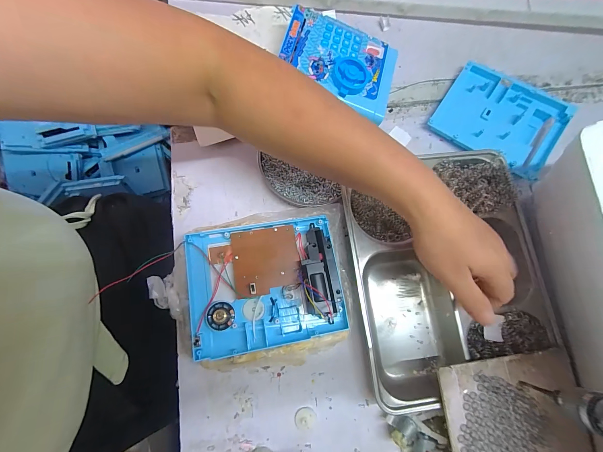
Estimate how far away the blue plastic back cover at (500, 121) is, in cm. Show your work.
Opposite edges: (446, 92), (555, 146)
Actual span: about 17.3 cm
Span in pixels = sqrt((555 - 446)^2 + (146 - 92)^2) = 122 px
Focal length: about 280 px
Distance = focal length * actual span / span in pixels = 280 * 17.3 / 122 = 39.7 cm
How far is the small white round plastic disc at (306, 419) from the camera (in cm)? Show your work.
Opposite edges: (305, 406), (305, 429)
Actual span: about 2.6 cm
Span in pixels = 429 - 406 = 23 px
Distance = focal length * actual span / span in pixels = 280 * 2.6 / 23 = 31.7 cm
